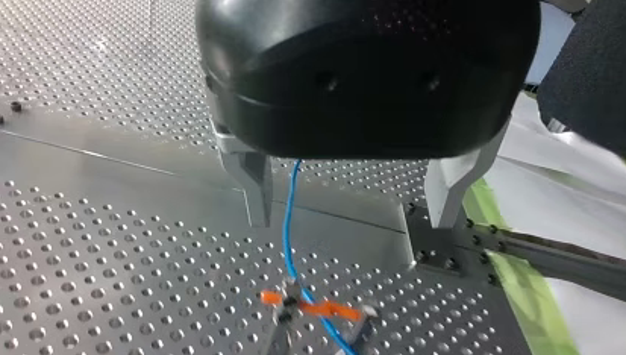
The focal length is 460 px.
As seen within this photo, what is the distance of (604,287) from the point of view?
0.499 metres

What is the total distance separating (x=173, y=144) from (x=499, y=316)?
365 millimetres

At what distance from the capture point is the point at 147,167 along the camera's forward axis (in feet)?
1.487

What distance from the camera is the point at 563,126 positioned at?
1.003 metres

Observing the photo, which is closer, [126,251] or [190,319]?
[190,319]

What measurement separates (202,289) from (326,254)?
0.120 m

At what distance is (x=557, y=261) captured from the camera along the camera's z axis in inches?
20.29

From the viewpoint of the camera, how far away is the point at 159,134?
1.673ft

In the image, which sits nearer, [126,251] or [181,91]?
[126,251]

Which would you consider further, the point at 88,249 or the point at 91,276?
the point at 88,249

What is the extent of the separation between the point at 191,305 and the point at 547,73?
1.046 metres

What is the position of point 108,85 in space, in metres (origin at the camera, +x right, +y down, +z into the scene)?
(-0.248, -0.111, 0.568)

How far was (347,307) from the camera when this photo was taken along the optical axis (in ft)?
1.210

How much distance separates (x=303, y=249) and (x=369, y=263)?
0.062 meters

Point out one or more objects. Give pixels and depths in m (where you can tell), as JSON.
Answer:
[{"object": "blue cable", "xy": [288, 225]}, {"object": "orange-tabbed fork clip", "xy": [309, 308], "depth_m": 0.355}]

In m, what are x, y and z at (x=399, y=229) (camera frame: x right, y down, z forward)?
(0.090, 0.055, 0.479)

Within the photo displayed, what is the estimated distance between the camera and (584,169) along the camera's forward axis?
0.791 meters

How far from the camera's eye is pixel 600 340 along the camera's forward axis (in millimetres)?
413
